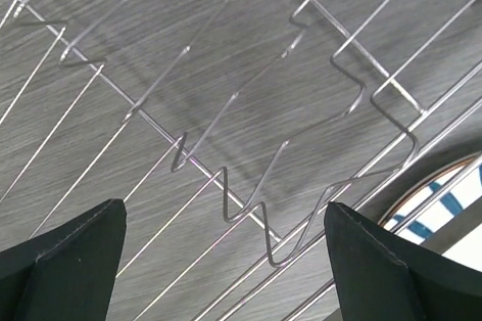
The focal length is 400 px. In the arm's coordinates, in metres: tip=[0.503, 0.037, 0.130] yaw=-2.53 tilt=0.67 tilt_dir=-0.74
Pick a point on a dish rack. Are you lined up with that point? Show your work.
Dish rack: pixel (63, 53)
Going straight down, the gripper lands at: (254, 150)
Offset right in the picture ~ -0.123 m
Offset up in the picture ~ 0.060 m
Picture right, in the arm's axes = (cos(yaw), sin(yaw)) = (cos(-2.53), sin(-2.53)) = (-0.819, -0.574)
Picture up, in the arm's axes = (-sin(yaw), cos(yaw)) = (0.574, -0.819)
Move = offset right * picture right + offset up * picture up = -0.123 * (-0.819, -0.574) + 0.060 * (0.574, -0.819) = (0.135, 0.021) m
New position = tip + move = (0.503, 0.037) + (0.135, 0.021) = (0.638, 0.058) m
Length of the move = sqrt(0.135**2 + 0.021**2) = 0.137 m
Lined up (within 0.02 m)? 0.137 >= 0.02, so no
